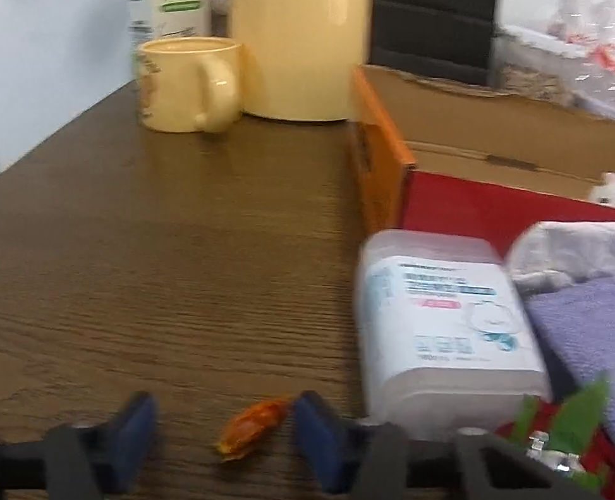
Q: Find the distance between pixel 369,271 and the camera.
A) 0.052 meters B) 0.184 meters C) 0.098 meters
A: B)
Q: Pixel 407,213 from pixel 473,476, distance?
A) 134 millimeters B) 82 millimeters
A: A)
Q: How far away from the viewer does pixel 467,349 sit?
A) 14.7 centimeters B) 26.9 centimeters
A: A)
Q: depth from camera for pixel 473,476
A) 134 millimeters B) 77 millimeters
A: B)
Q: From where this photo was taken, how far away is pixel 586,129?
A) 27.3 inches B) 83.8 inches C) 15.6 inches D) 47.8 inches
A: C)
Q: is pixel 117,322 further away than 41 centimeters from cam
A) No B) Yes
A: A)
